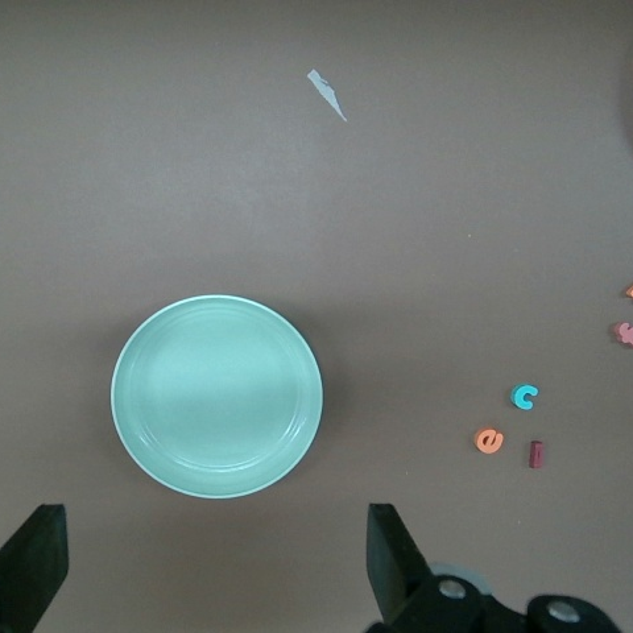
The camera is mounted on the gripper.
In this image, the green plate at pixel (215,396) sits on the gripper's left.
Along the tool axis, the green plate at pixel (215,396) sits beyond the tool tip by 336 millimetres.
